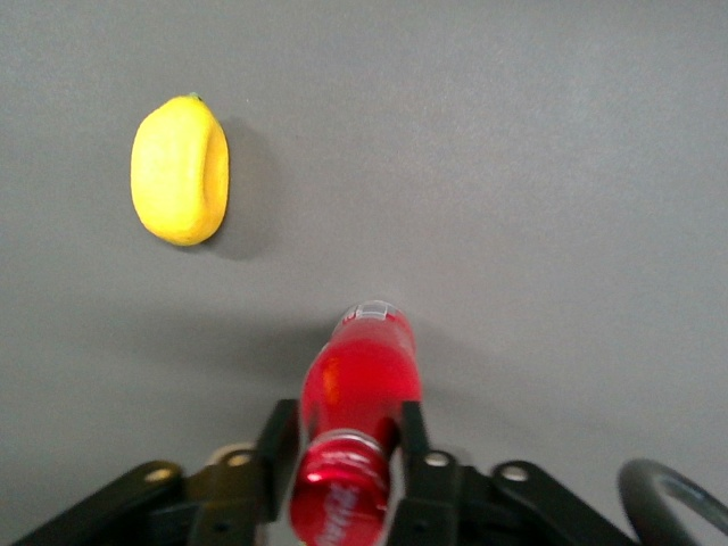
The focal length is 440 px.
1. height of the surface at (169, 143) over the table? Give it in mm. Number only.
50
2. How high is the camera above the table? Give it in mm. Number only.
283
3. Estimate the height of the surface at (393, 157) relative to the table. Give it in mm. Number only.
0
